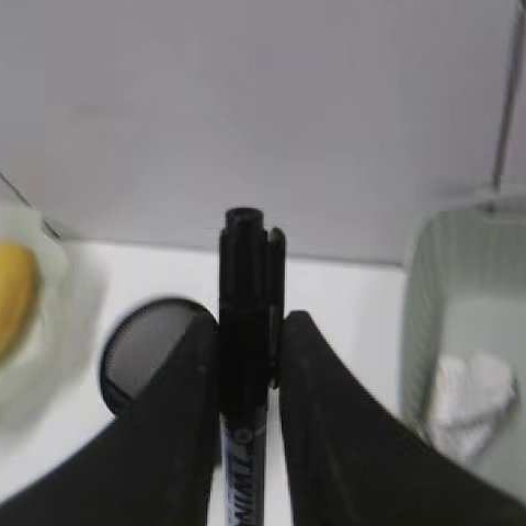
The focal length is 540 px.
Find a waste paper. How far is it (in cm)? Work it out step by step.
Position in the image: (472, 401)
Edges: (432, 400), (511, 415)
Apparent size = √((511 - 432)² + (415 - 400)²) = 80 px
Actual size ≈ 5.2 cm
Depth = focal length × actual size / apparent size = 540 × 5.2 / 80 = 35.1 cm
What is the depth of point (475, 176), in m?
0.34
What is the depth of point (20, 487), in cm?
41.9
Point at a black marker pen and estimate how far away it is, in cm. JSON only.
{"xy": [244, 329], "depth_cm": 10.6}
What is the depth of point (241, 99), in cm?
32.9
